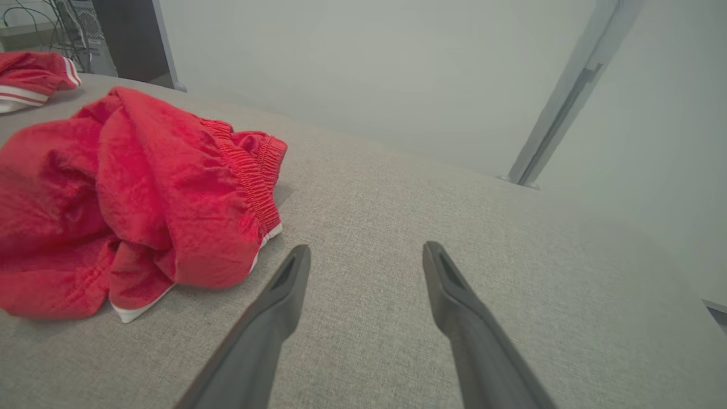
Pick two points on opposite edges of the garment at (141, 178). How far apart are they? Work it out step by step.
Physical span ≈ 13.7 cm
Edge pixels: (135, 317), (146, 94)
Apparent span = √((146 − 135)² + (317 − 94)²) = 223 px
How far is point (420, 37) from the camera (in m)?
0.564
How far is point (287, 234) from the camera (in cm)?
23.8
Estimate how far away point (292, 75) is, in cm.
69.5
